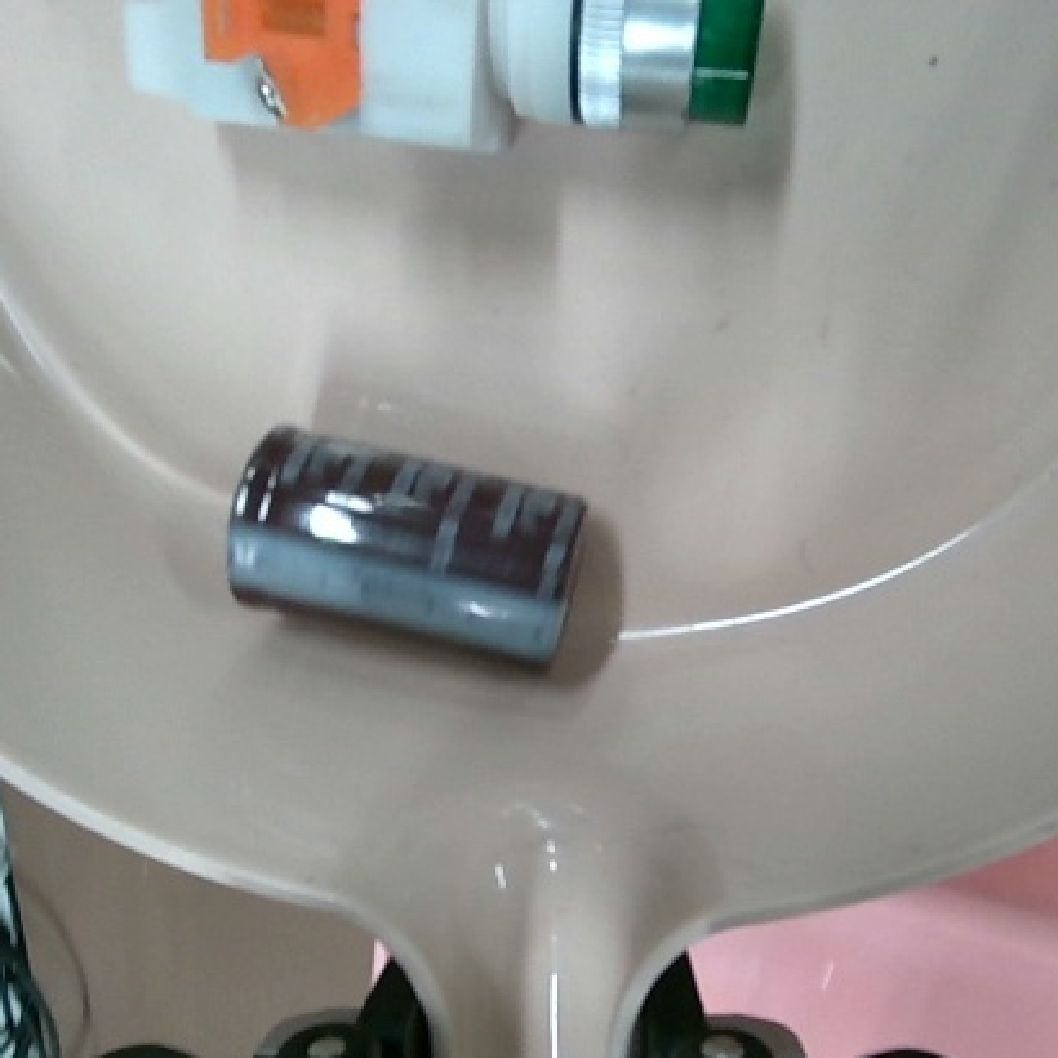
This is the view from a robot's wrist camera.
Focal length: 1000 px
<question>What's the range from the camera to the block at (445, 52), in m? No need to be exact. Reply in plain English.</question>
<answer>Relative to the camera, the block at (445, 52) sits at a depth of 0.13m.</answer>
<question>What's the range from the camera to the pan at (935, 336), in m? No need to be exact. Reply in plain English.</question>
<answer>Relative to the camera, the pan at (935, 336) sits at a depth of 0.15m.</answer>
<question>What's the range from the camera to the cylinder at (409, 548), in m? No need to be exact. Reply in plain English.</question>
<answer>Relative to the camera, the cylinder at (409, 548) sits at a depth of 0.15m.</answer>
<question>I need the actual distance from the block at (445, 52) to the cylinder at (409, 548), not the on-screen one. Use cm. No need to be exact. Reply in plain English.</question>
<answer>The straight-line distance between the block at (445, 52) and the cylinder at (409, 548) is 7cm.</answer>
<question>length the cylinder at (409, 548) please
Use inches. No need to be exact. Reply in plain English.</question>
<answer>Along its longest axis, the cylinder at (409, 548) measures 2in.</answer>
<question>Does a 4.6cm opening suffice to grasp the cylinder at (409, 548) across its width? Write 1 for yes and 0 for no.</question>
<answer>1</answer>
